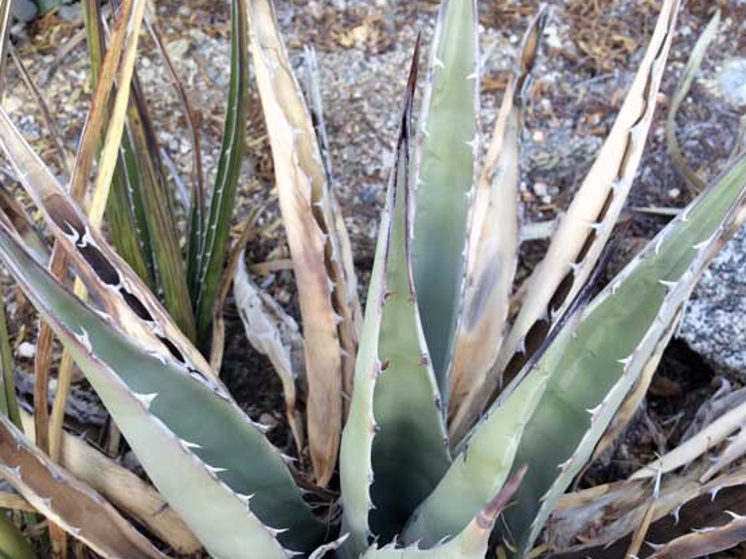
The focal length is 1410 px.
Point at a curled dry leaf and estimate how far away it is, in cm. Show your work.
Pixel: (493, 249)
Edge pixels: (457, 438), (542, 11)
Size in pixels = sqrt((542 - 457)**2 + (438 - 11)**2) = 435 px
True size ~ 29.6 cm
Distance from the camera = focal length * true size / size in pixels = 1410 * 29.6 / 435 = 95.9 cm
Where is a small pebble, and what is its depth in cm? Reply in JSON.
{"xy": [743, 82], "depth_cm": 124.4}
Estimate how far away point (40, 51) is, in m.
1.286
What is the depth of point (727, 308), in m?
1.092
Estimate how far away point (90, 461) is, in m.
0.911
